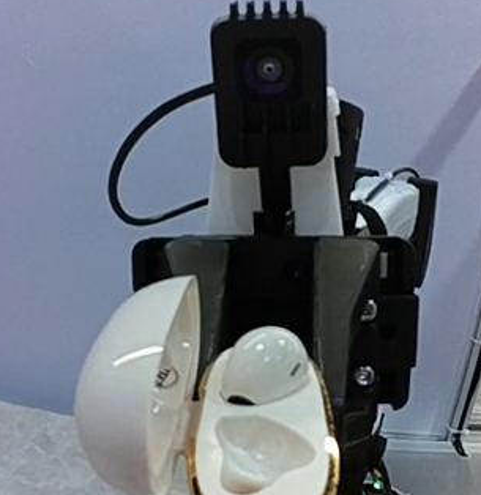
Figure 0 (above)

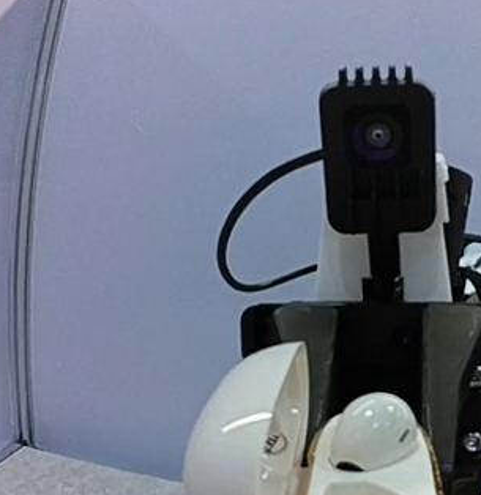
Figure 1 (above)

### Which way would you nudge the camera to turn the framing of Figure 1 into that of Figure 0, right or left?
right

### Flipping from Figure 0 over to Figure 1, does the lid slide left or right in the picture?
right

